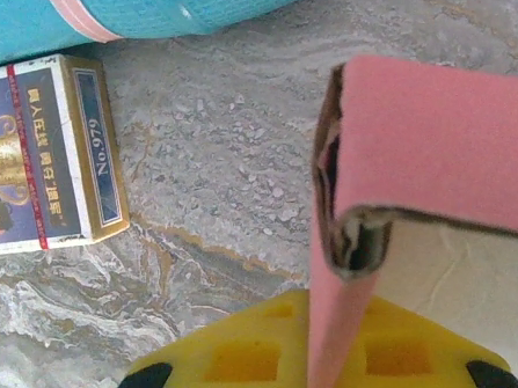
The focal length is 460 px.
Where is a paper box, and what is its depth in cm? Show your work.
Location: (28, 178)
Edges: (12, 65), (32, 249)
Span in pixels = √((32 − 12)² + (249 − 65)²) = 185 px
Actual span ≈ 5.9 cm
Distance = focal length × actual span ÷ span in pixels = 460 × 5.9 ÷ 185 = 14.7 cm
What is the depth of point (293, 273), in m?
0.148
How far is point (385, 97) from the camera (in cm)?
4.8
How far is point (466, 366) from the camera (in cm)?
6.1
